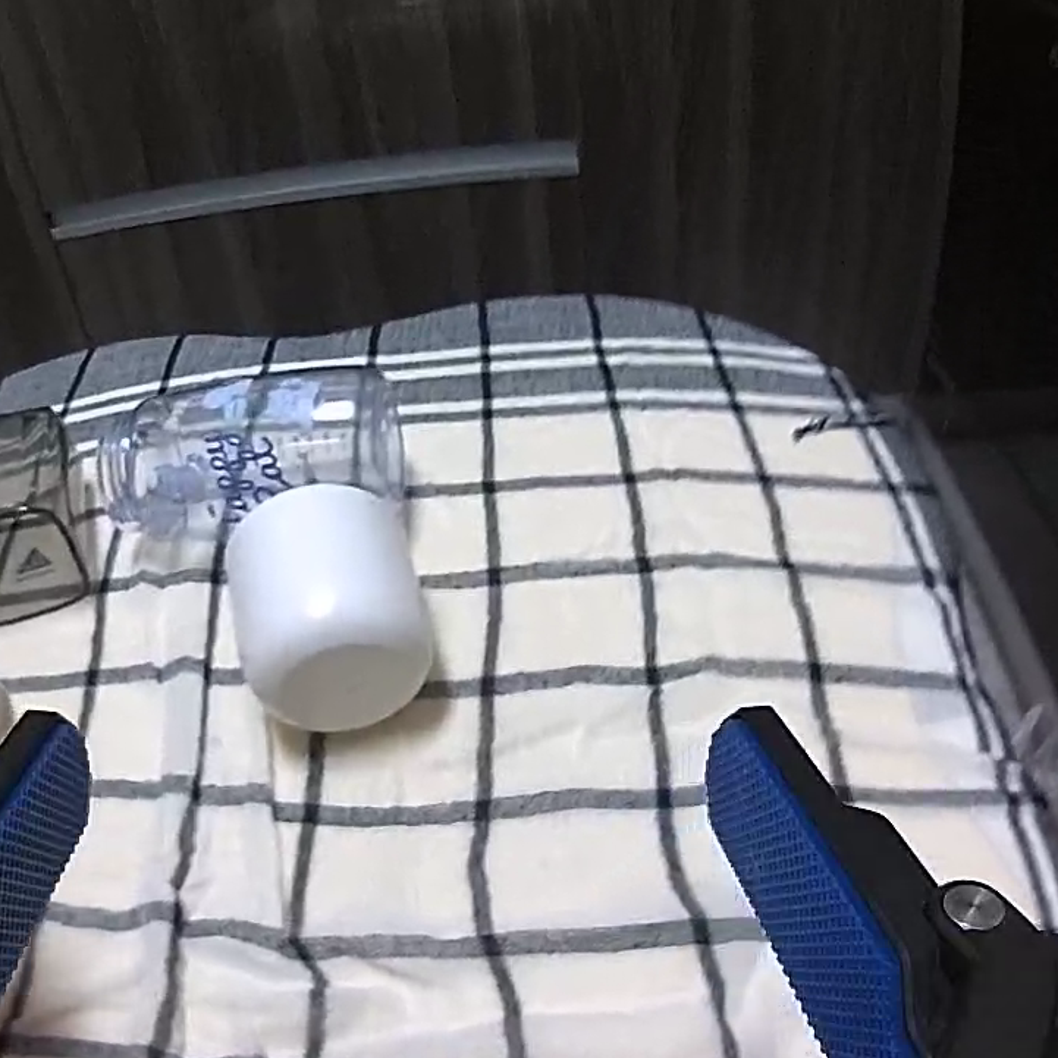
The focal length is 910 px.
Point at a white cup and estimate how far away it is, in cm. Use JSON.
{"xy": [322, 571], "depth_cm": 29.2}
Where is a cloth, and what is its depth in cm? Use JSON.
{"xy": [411, 1042], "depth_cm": 21.9}
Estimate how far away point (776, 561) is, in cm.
33.7
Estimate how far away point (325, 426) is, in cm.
34.7
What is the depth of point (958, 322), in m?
0.817
